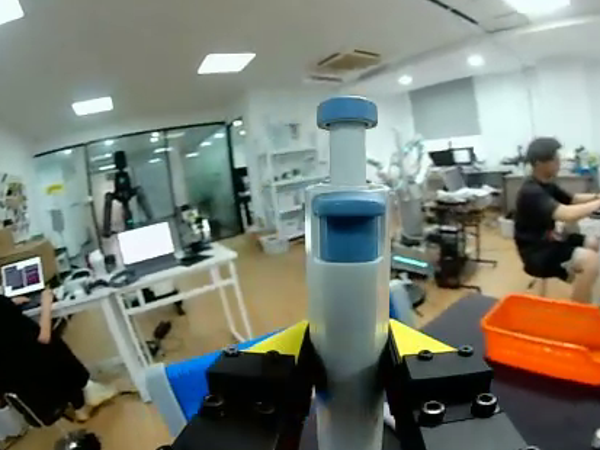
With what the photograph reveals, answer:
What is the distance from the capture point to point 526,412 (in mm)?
329

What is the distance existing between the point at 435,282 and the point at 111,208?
313.2 cm

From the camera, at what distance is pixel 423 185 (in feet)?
9.87

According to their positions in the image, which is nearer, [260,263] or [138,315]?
[138,315]

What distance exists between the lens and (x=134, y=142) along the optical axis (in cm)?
502.4

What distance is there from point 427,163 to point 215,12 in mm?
2720

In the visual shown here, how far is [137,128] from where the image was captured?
16.373 ft

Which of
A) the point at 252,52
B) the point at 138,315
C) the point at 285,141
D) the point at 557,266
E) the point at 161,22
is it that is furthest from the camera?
the point at 285,141

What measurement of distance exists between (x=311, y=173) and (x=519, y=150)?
3376 mm

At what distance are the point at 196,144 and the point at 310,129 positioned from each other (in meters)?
2.27

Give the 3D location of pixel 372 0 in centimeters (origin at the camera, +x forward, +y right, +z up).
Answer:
(217.4, 57.6, 200.9)

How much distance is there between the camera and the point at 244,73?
393.1cm

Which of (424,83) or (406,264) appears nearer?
(406,264)

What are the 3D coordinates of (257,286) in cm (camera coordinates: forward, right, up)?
(329.9, -46.5, -66.9)

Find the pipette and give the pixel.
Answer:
[349, 280]

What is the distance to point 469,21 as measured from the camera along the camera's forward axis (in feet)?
8.00

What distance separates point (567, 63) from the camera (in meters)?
2.87

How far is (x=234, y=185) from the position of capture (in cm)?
605.0
